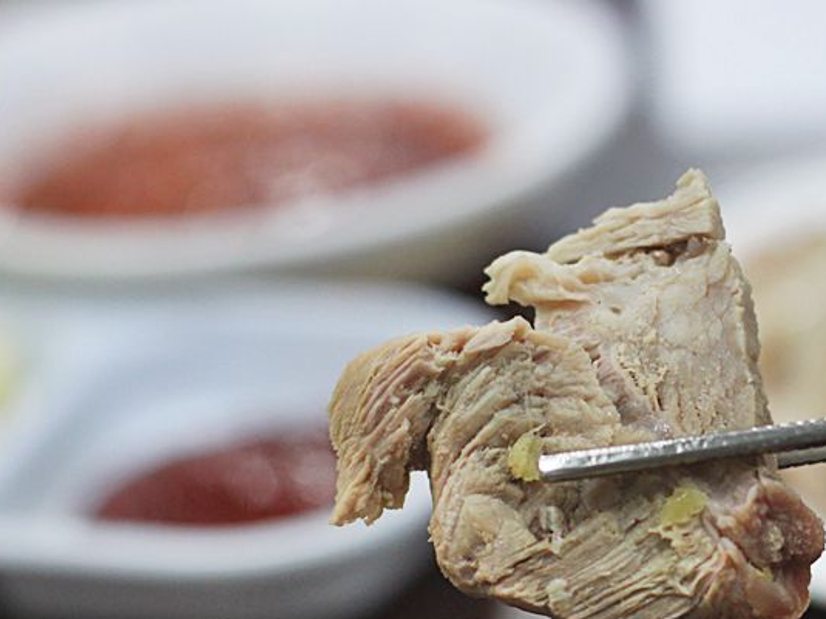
(1) How far from the piece of boiled pork near (581, 392) is the surface at (593, 499) (mm)?
Solution: 13 mm
(2) What distance is the piece of boiled pork near (581, 392) from the camera at (mm)?
Solution: 313 mm
(3) Distance from the surface at (670, 250) to the surface at (124, 595) (mm)?
Solution: 181 mm
(4) Next: the surface at (124, 595) or the surface at (670, 250), which is closer to the camera?
Solution: the surface at (670, 250)
(5) Is the separation between the surface at (772, 554) and the camera under 200 mm? Reply YES or NO.
Solution: NO
(6) What's the distance from my viewpoint to the surface at (593, 499) (mm)?
Solution: 314 mm
